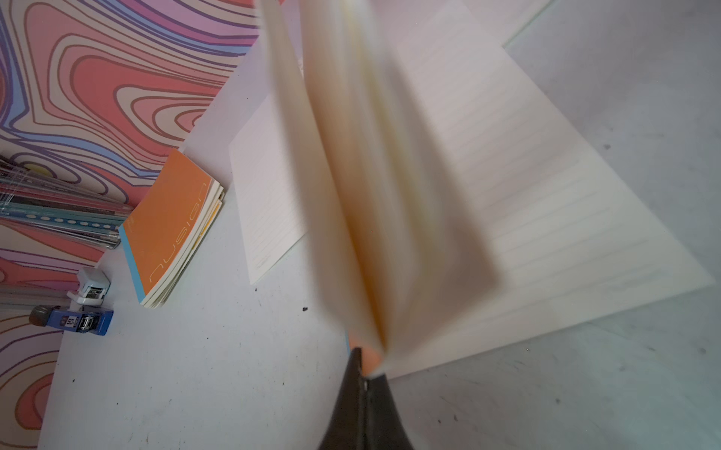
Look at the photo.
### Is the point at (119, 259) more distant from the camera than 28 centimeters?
Yes.

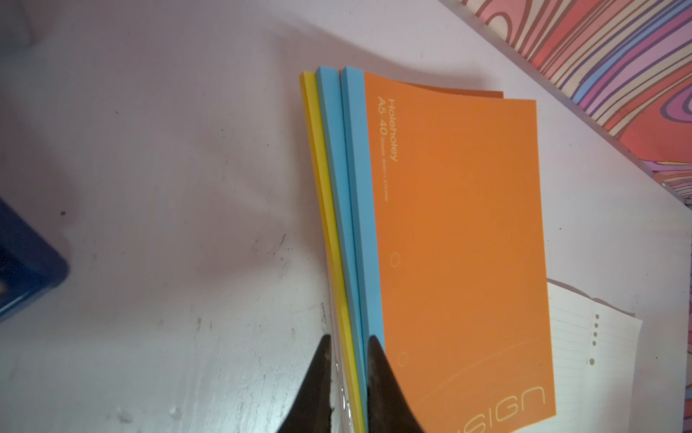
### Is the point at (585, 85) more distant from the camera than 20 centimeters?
Yes.

